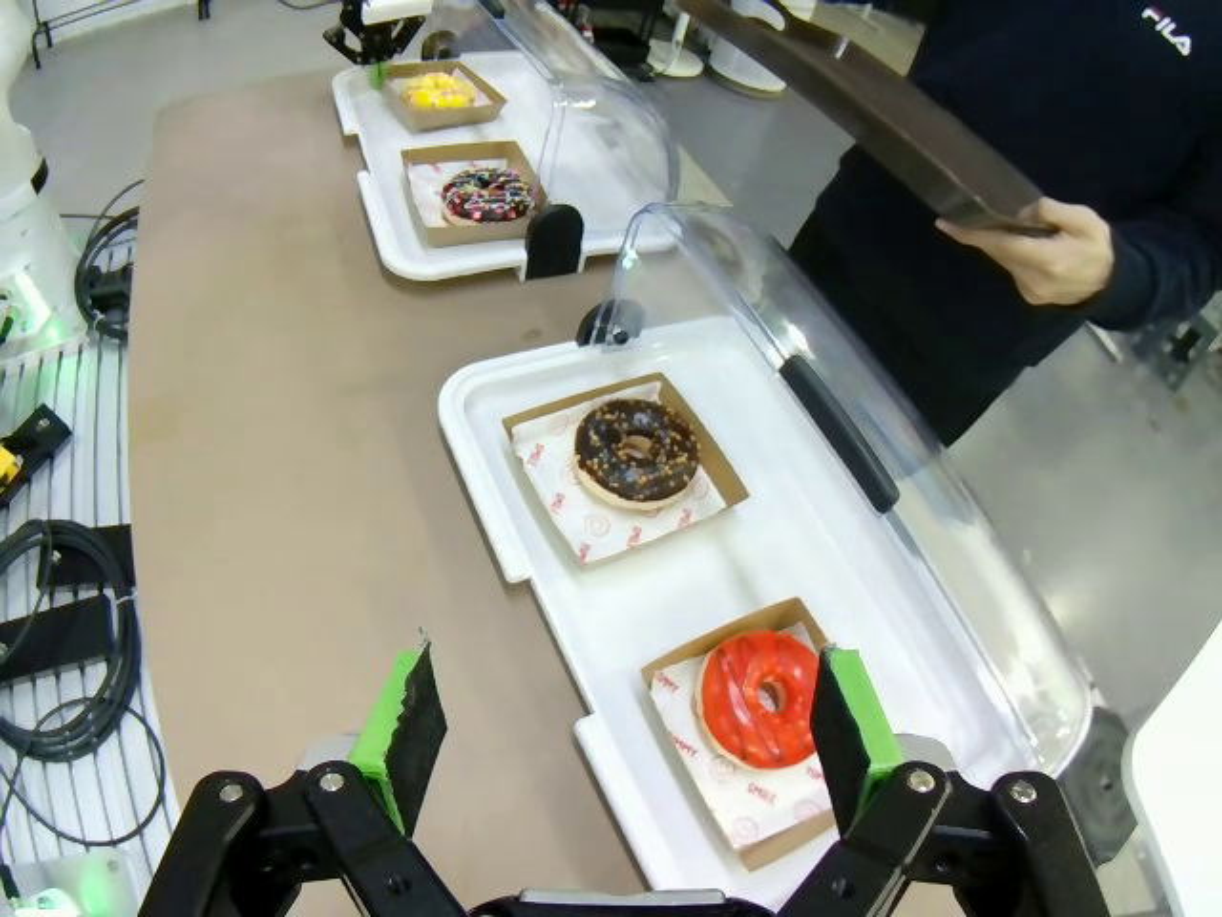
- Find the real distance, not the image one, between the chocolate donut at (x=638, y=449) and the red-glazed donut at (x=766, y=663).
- 7.1 inches.
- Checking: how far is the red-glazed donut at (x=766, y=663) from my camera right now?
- 16.7 inches.
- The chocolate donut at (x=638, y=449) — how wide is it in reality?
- 3.5 inches.
